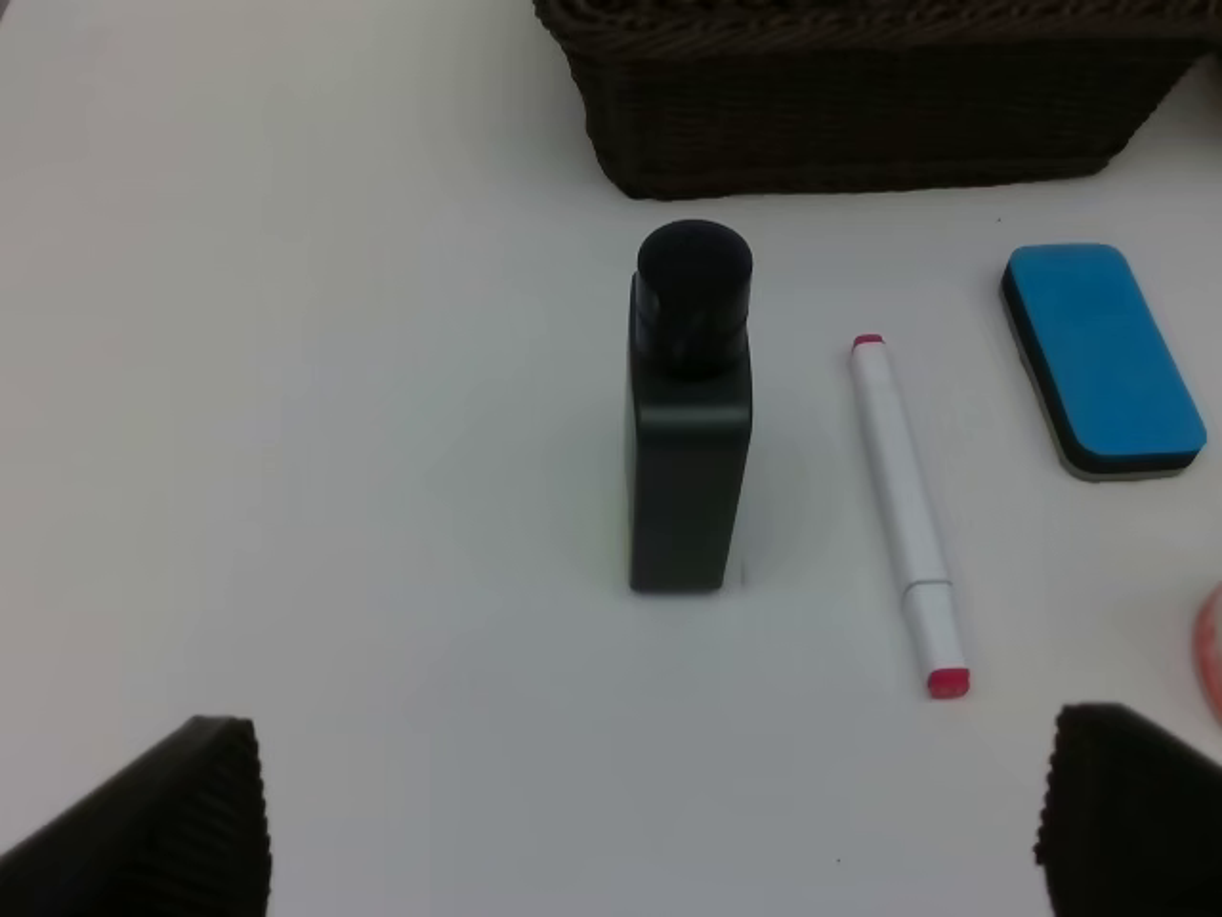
**Test: the white marker width greater than 40 mm?
A) No B) Yes**
A) No

**What's the spatial distance between the blue eraser @ (1102, 356) and the dark green pump bottle @ (688, 430)?
A) 809 mm B) 217 mm C) 419 mm**
B) 217 mm

**Say which is nearer to the lens: the dark green pump bottle or the white marker.
A) the white marker B) the dark green pump bottle**
B) the dark green pump bottle

**Find the distance between the blue eraser and the camera.
A) 461 mm B) 3416 mm C) 1753 mm D) 899 mm**
A) 461 mm

